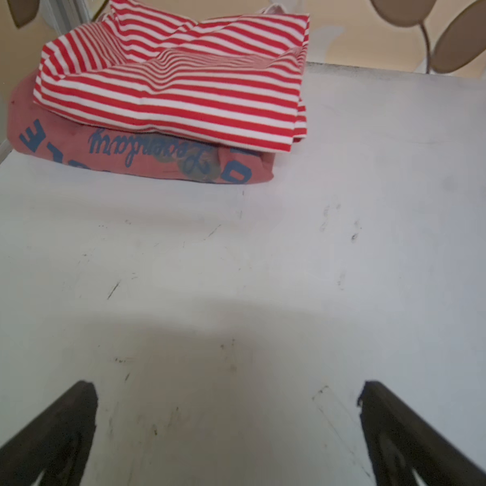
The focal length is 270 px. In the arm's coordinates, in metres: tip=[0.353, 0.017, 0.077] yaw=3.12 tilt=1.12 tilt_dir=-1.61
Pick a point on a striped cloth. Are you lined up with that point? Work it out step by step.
Striped cloth: pixel (148, 69)
Where the gripper would land if it went straight down: (222, 424)
Gap right in the picture ≈ -0.067 m
Gap up in the picture ≈ 0.231 m
Picture right, in the arm's axes = (cos(yaw), sin(yaw)) = (cos(3.12), sin(3.12)) = (-1.000, 0.022)
Picture up, in the arm's axes = (-sin(yaw), cos(yaw)) = (-0.022, -1.000)
Move = gap right · picture right + gap up · picture up = -0.067 · (-1.000, 0.022) + 0.231 · (-0.022, -1.000) = (0.062, -0.232) m
Goal = tip + move = (0.353, 0.017) + (0.062, -0.232) = (0.415, -0.215) m
Distance to move = √(0.062² + (-0.232)²) = 0.240 m
Lined up (within 0.02 m)? 0.240 ≥ 0.02, so no
